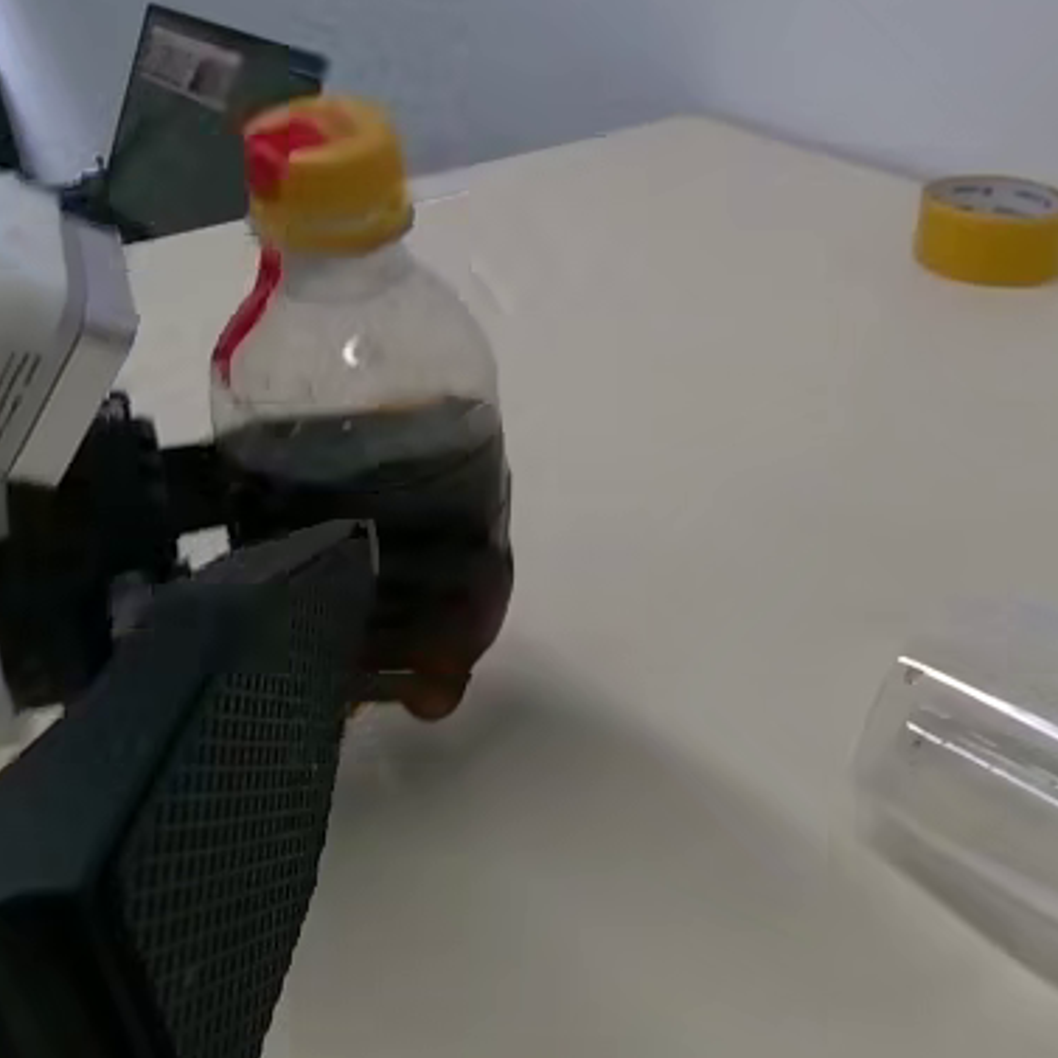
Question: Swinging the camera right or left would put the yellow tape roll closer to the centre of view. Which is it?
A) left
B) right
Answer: B) right

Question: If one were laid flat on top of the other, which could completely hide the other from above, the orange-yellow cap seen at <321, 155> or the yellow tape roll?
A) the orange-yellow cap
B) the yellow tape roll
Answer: B) the yellow tape roll

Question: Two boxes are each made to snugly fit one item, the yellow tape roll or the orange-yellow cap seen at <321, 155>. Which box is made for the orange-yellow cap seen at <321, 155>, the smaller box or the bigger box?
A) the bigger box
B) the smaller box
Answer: B) the smaller box

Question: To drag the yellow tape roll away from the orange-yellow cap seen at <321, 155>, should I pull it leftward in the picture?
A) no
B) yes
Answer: A) no

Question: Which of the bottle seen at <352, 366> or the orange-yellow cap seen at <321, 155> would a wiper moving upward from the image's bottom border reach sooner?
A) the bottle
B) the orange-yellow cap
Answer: A) the bottle

